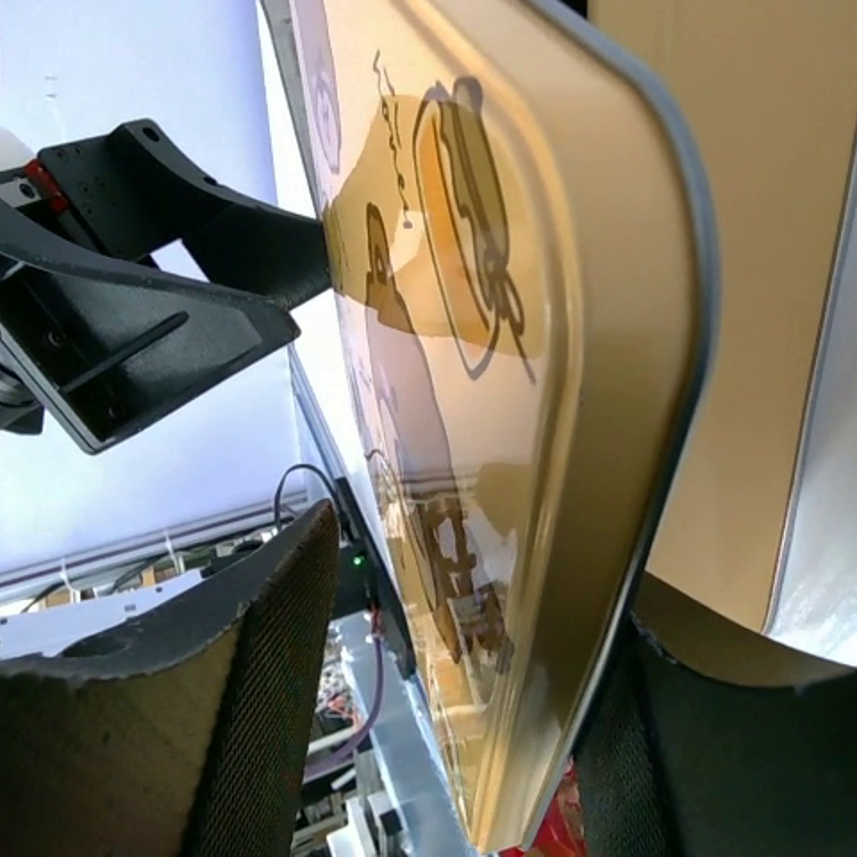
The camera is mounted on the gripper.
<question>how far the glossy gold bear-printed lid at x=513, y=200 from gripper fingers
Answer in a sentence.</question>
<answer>The distance from the fingertips to the glossy gold bear-printed lid at x=513, y=200 is 0.092 metres.</answer>
